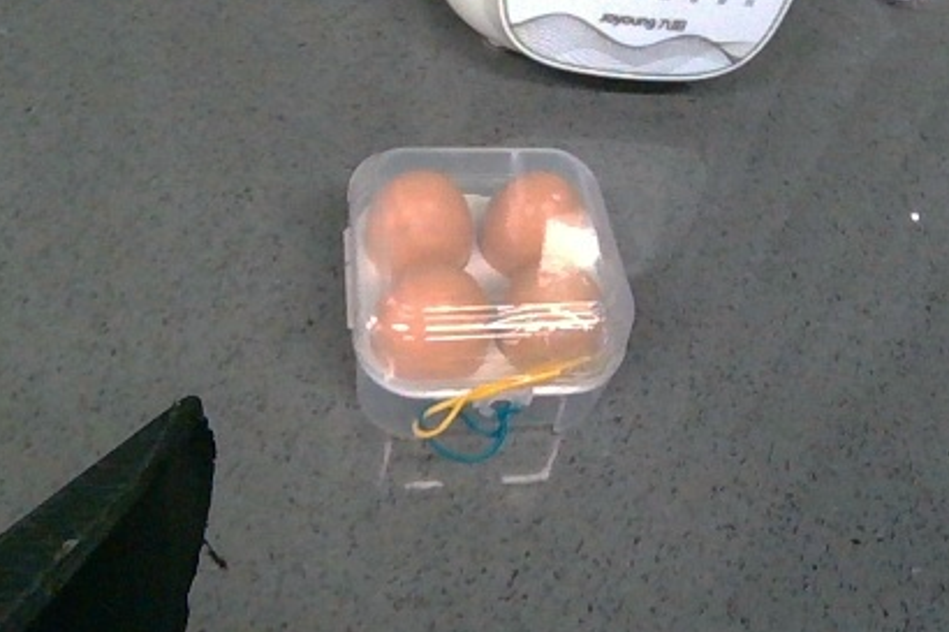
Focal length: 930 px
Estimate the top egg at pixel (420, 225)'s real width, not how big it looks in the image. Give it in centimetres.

4 centimetres

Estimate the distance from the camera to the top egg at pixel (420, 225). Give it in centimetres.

34 centimetres

